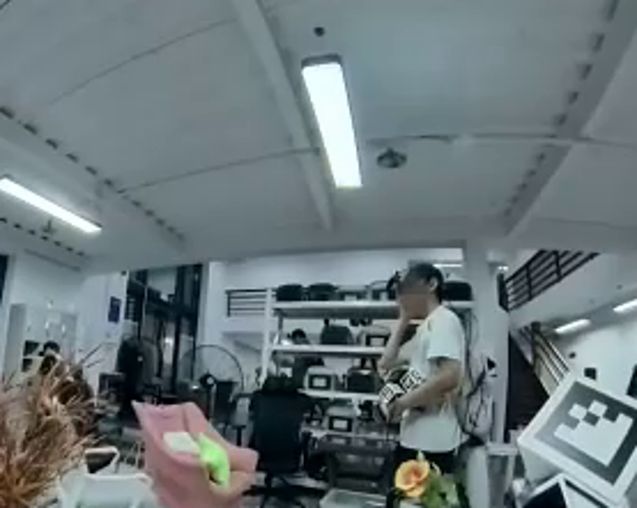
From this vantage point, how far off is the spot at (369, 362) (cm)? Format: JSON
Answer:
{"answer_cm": 353}
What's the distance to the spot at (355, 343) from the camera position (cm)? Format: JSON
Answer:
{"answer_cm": 343}
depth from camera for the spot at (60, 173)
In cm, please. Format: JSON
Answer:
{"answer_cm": 235}
